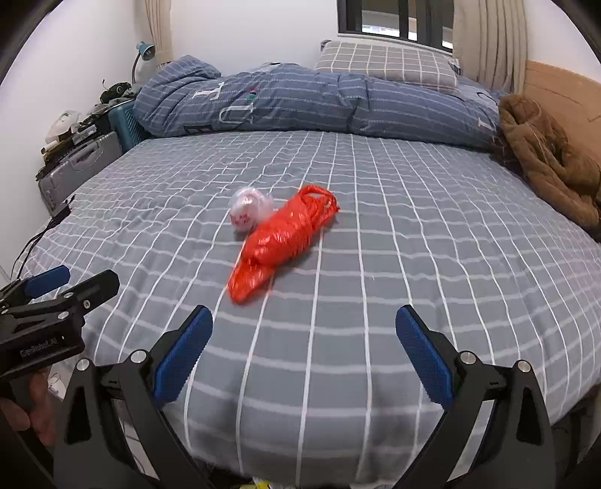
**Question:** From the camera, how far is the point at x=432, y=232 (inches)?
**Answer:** Its depth is about 12.1 in.

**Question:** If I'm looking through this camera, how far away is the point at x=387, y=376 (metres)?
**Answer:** Somewhere near 0.160 m.

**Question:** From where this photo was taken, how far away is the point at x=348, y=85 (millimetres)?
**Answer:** Estimated at 634 mm.

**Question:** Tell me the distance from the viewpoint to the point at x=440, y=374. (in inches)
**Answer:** Close to 2.4 in.

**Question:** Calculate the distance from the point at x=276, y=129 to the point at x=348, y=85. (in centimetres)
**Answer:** Somewhere around 30.5 cm.

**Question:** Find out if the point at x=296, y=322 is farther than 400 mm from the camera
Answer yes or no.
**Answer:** no

